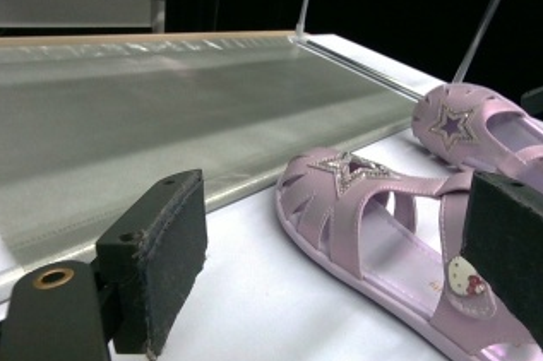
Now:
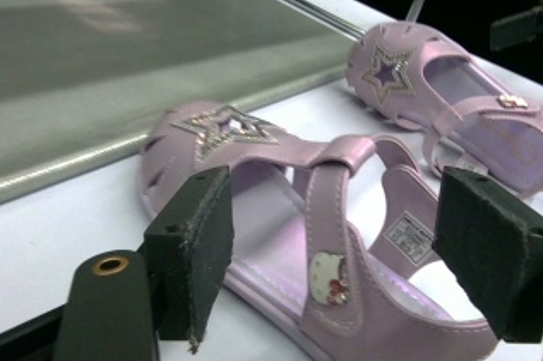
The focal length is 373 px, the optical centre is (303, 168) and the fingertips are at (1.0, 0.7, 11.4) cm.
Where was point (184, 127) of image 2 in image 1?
[321, 167]
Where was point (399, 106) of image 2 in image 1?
[465, 154]
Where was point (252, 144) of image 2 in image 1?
[380, 180]
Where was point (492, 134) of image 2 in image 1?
out of view
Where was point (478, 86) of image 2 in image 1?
[533, 137]
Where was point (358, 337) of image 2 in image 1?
[491, 321]
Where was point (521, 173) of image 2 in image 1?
out of view
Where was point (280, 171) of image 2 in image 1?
[381, 205]
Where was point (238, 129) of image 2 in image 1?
[366, 168]
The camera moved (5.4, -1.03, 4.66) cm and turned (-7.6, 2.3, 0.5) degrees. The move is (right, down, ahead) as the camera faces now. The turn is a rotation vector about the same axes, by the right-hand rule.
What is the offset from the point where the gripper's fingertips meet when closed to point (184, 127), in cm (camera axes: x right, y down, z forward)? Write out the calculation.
Match in image 1: (321, 167)
Lens distortion: small
Without the rotation = (321, 167) rotated by (7.6, -2.3, -0.5) degrees = (306, 117)
Parallax in x = 306 − 184 = 122 px
Pixels from centre = 306 − 303 = 3 px
Depth = (focal length × move right − pixels from centre × move ahead) ÷ parallax = (373 × 5.4 − 3 × 4.66) ÷ 122 = (2014.2 − 13.98) ÷ 122 = 2000.22 ÷ 122 = 16.4 cm
Right of the camera = (x − centre x) × depth ÷ focal length = (184 − 303) × 16.4 ÷ 373 = -5.2 cm
Down from the camera = (y − centre y) × depth ÷ focal length = (127 − 168) × 16.4 ÷ 373 = -1.8 cm
Offset = (right, down, depth) − fingertips = (-5.2, -1.8, 16.4) − (1.0, 0.7, 11.4) = (-6.2, -2.5, 5.0) cm
If I closed now, would that point be between the fingertips? no
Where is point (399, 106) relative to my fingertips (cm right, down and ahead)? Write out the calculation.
Match in image 1: (465, 154)
Lens distortion: small
Without the rotation = (465, 154) rotated by (7.6, -2.3, -0.5) degrees = (449, 103)
Parallax in x = 449 − 399 = 50 px
Pixels from centre = 449 − 303 = 146 px
Depth = (focal length × move right − pixels from centre × move ahead) ÷ parallax = (373 × 5.4 − 146 × 4.66) ÷ 50 = (2014.2 − 680.36) ÷ 50 = 1333.84 ÷ 50 = 26.7 cm
Right of the camera = (x − centre x) × depth ÷ focal length = (399 − 303) × 26.7 ÷ 373 = 6.9 cm
Down from the camera = (y − centre y) × depth ÷ focal length = (106 − 168) × 26.7 ÷ 373 = -4.4 cm
Offset = (right, down, depth) − fingertips = (6.9, -4.4, 26.7) − (1.0, 0.7, 11.4) = (5.9, -5.1, 15.3) cm
If I closed now, would that point be between the fingertips? no
